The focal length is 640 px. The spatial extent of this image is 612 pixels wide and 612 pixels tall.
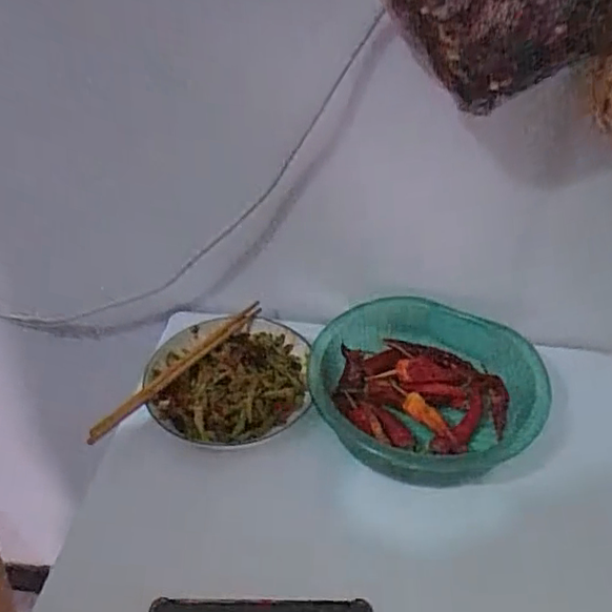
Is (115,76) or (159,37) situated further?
(115,76)

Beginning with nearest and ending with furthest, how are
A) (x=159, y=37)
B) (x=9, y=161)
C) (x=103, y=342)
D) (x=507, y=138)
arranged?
1. (x=159, y=37)
2. (x=507, y=138)
3. (x=9, y=161)
4. (x=103, y=342)

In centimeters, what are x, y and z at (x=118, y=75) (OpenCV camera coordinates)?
(-14.6, -17.9, 49.4)

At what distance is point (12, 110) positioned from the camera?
600 mm

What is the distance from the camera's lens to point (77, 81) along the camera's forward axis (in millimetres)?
530

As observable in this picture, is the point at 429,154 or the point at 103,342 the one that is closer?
the point at 429,154

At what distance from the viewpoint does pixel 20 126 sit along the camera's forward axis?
2.006ft

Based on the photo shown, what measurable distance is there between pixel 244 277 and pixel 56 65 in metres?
0.288

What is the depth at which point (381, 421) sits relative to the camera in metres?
0.618

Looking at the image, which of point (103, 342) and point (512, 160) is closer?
point (512, 160)

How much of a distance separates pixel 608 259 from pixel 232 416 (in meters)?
0.393

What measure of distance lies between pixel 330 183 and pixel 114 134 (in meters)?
0.203

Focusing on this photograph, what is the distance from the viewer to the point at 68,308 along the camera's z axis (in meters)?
0.783

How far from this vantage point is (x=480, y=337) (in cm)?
64.6

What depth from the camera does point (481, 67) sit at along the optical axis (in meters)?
0.449

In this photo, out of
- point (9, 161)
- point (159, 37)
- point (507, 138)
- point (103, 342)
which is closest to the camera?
point (159, 37)

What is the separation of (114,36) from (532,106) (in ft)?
1.029

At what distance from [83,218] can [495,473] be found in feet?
1.625

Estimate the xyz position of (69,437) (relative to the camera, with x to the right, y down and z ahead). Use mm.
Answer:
(-323, 181, 870)

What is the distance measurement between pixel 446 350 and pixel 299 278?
0.585 ft

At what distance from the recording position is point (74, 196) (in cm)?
66.5

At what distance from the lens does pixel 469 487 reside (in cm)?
57.2

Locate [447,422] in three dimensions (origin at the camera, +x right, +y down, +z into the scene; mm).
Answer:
(136, 112, 612)
